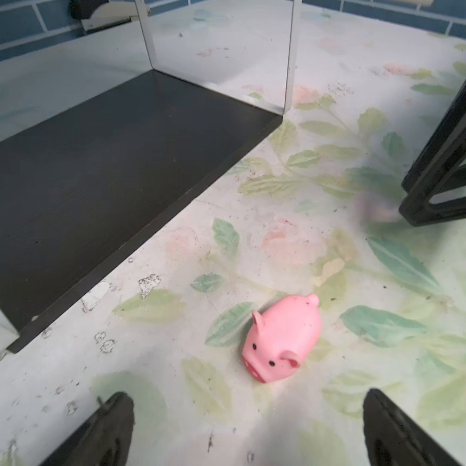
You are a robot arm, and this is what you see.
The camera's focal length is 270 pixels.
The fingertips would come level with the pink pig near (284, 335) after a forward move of 0.042 m.
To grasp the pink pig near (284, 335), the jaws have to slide right.
